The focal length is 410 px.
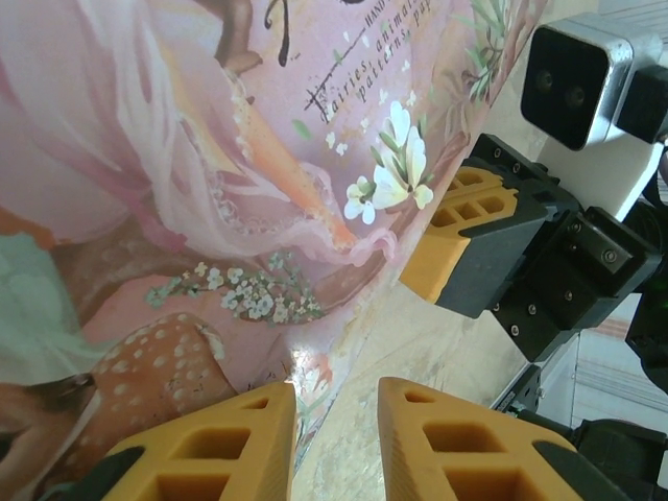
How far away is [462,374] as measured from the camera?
37.0 cm

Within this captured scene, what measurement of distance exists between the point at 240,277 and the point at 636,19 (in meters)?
0.658

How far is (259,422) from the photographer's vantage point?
0.072m

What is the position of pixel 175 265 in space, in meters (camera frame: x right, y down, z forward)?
(-0.029, 0.003, 0.076)

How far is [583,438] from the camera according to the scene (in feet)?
1.263

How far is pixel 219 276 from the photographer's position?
83 mm

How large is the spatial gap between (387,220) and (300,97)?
0.137ft

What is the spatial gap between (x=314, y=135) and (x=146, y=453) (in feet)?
0.234

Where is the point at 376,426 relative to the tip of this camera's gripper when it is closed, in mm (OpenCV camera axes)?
(32, 90, 189)

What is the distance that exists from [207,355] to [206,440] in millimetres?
16

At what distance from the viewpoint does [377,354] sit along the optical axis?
0.269 metres

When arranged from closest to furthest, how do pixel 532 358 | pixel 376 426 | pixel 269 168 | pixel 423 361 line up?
1. pixel 269 168
2. pixel 532 358
3. pixel 376 426
4. pixel 423 361

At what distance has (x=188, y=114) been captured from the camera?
73 millimetres

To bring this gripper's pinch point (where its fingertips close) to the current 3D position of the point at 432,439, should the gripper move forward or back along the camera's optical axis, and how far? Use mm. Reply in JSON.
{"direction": "back", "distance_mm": 22}

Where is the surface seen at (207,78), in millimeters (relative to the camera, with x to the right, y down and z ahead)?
(-22, -31, 74)

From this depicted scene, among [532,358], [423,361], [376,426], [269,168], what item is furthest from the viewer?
[423,361]

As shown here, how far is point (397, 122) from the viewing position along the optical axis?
0.108m

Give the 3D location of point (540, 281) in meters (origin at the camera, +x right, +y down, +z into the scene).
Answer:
(0.095, 0.015, 0.183)

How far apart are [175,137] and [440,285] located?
121 mm

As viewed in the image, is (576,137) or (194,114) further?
(576,137)

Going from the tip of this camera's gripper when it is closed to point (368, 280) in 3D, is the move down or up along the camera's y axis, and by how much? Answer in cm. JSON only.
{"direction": "up", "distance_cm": 2.5}

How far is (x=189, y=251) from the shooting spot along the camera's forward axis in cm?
7.8

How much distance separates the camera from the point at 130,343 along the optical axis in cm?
7.1

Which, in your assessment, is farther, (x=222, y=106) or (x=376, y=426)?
(x=376, y=426)

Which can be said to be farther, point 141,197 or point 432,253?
point 432,253

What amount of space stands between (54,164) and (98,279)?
0.062ft

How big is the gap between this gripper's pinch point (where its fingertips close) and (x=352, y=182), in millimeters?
52
